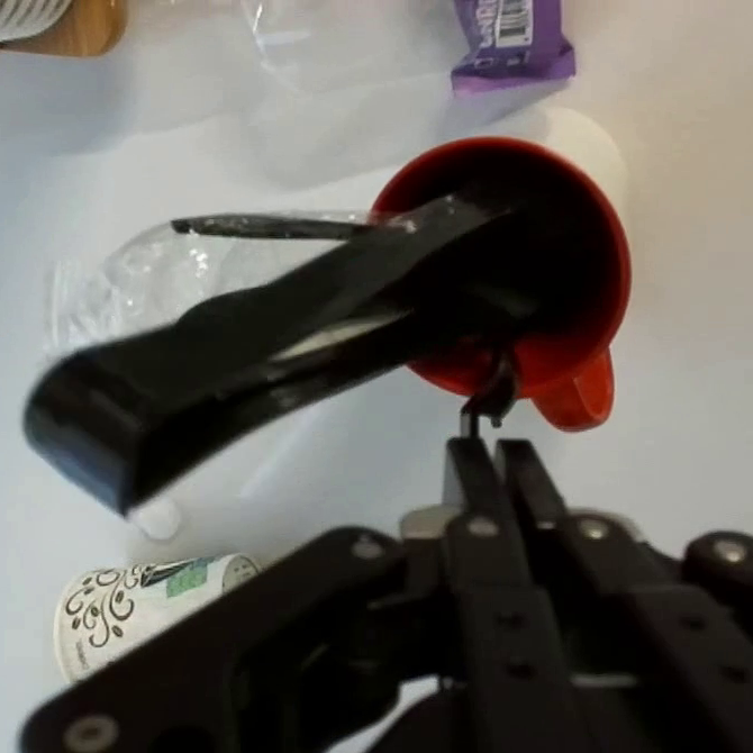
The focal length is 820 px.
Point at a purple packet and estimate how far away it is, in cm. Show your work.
Position in the image: (510, 51)
Opposite edges: (469, 46), (571, 46)
Apparent size = 571 - 469 = 102 px
Real size ≈ 4.0 cm
Depth = focal length · real size / apparent size = 820 · 4.0 / 102 = 32.2 cm
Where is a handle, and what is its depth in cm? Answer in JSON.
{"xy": [581, 398], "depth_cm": 29.9}
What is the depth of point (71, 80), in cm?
41.0
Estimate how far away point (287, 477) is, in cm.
47.6
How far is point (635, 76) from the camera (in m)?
0.321
